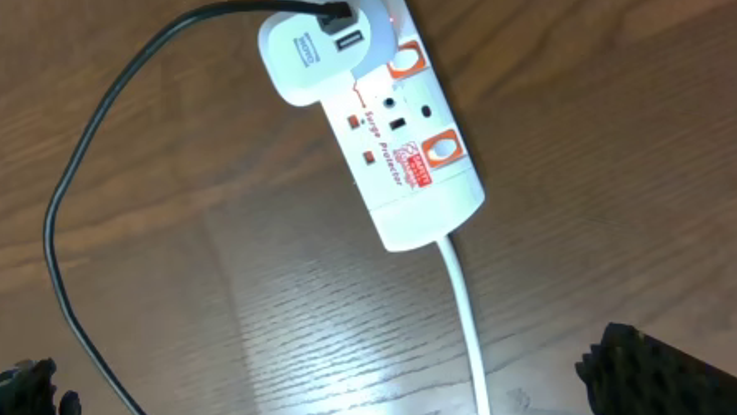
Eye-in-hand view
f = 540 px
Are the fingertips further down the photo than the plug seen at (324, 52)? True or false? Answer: True.
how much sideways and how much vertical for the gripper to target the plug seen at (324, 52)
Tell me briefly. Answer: Jog 1.0 cm to the right and 2.2 cm up.
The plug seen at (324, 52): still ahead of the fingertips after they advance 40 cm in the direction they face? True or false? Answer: false
